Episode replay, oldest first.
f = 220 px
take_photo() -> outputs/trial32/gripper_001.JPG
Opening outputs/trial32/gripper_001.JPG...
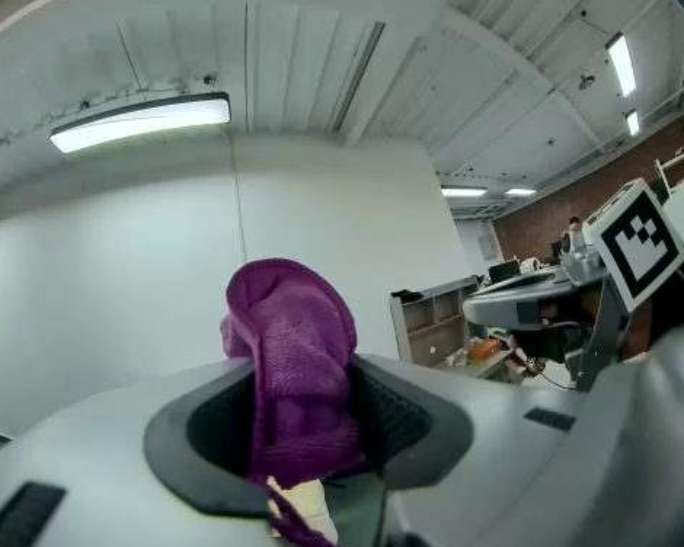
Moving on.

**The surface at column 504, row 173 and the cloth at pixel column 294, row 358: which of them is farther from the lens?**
The surface at column 504, row 173

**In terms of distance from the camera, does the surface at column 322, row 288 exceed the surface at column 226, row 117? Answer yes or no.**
No

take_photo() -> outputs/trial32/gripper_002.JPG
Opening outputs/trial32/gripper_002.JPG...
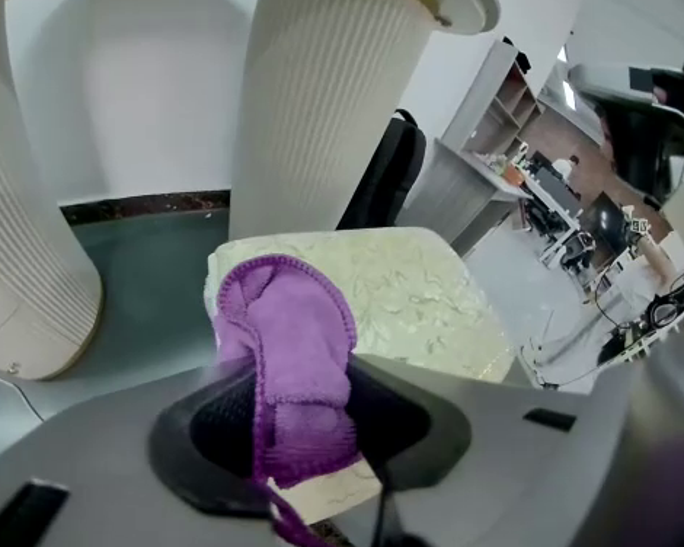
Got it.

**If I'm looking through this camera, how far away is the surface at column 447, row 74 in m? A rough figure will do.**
0.7 m

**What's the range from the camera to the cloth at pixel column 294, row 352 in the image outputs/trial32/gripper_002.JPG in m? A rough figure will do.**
0.1 m

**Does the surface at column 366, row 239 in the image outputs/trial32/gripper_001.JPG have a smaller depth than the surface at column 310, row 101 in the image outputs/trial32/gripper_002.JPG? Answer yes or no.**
No

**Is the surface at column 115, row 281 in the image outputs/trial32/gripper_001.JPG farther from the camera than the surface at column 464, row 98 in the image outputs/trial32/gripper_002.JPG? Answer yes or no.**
Yes

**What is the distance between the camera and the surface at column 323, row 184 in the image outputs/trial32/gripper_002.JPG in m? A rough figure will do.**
0.4 m

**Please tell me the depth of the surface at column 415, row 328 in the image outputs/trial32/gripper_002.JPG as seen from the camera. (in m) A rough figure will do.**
0.2 m

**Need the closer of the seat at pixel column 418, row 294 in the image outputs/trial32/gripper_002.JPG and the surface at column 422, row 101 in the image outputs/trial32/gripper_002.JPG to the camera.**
The seat at pixel column 418, row 294 in the image outputs/trial32/gripper_002.JPG

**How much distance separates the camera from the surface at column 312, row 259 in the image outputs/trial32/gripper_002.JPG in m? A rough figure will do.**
0.2 m

